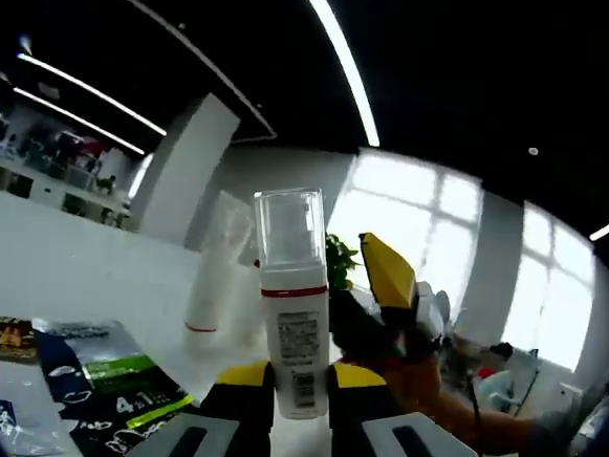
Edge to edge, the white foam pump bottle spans 2.7cm.
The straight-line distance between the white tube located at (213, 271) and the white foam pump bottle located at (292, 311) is 16.3cm.
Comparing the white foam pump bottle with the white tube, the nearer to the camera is the white foam pump bottle.
